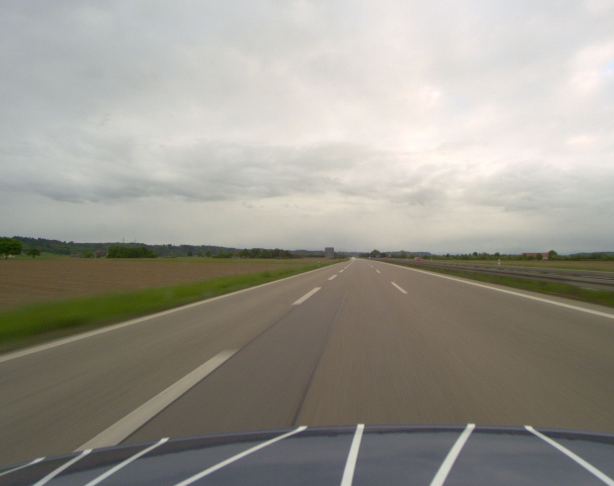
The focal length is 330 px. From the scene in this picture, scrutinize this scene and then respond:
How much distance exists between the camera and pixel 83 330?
8.79 meters

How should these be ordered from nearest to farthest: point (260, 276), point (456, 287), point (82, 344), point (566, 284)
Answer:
point (82, 344)
point (566, 284)
point (456, 287)
point (260, 276)

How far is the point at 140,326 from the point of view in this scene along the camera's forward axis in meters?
9.44

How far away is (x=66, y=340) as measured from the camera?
7.99 m

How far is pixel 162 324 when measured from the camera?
9.51 metres

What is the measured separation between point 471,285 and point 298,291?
8815 millimetres

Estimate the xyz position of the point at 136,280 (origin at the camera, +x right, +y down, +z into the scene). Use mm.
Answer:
(-19412, 4513, 42292)

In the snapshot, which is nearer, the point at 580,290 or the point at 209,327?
the point at 209,327

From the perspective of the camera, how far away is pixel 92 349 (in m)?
7.12

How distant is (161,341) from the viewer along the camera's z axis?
7.43m

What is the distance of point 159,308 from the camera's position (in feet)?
38.1

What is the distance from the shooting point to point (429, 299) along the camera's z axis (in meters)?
11.3

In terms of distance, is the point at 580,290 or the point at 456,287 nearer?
the point at 580,290

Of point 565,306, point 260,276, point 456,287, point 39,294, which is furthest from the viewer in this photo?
point 39,294

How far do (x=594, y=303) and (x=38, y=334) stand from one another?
1427 cm

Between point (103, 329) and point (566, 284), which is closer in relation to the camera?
point (103, 329)

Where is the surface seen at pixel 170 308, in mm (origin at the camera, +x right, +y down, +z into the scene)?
(-4452, 2249, 11916)

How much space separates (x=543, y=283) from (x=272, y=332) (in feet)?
34.9

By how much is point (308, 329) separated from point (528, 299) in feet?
26.1

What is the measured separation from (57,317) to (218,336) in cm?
469

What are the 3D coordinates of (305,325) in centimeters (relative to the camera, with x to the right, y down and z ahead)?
(3, 206, 820)

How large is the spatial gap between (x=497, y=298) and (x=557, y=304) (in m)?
1.89

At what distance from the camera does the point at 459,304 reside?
32.5ft
